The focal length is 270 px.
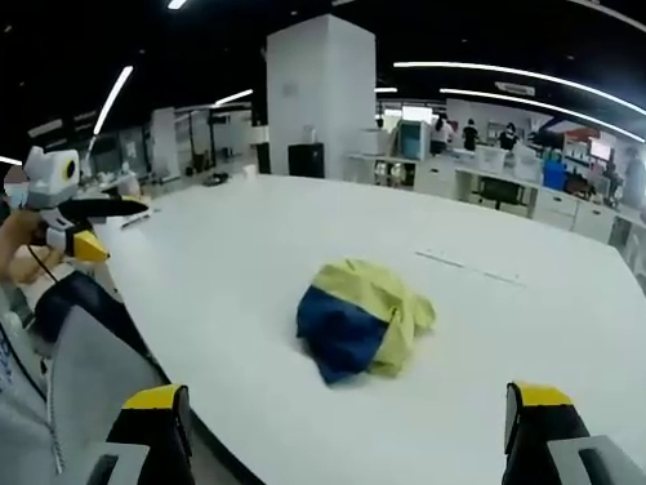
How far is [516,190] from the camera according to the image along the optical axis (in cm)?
265.2

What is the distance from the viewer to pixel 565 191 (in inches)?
64.58

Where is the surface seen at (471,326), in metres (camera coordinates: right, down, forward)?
(0.245, 0.137, 0.389)

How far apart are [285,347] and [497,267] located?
0.520 metres

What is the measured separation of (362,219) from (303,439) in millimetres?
719

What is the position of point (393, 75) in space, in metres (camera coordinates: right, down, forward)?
(1.667, -4.284, 5.818)

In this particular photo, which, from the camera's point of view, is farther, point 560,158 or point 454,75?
point 454,75

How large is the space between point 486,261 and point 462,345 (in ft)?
1.088

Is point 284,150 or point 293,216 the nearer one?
point 293,216

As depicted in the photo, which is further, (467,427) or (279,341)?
(279,341)

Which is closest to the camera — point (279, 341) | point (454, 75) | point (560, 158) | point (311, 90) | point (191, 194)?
point (279, 341)

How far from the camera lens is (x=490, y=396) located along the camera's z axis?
25.8 centimetres

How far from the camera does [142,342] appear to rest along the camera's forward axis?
405mm

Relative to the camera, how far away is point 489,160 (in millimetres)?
2022

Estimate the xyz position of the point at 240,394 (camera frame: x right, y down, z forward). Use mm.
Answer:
(-111, 191, 302)

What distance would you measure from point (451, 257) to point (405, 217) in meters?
0.306

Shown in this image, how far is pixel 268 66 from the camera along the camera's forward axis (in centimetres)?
305.9

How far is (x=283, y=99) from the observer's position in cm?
313.6

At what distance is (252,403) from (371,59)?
13.139ft

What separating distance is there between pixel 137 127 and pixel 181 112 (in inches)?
50.28

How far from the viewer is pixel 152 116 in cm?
546.5

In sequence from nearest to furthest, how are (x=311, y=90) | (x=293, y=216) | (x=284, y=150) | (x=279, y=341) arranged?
(x=279, y=341)
(x=293, y=216)
(x=311, y=90)
(x=284, y=150)

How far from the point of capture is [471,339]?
1.184 ft
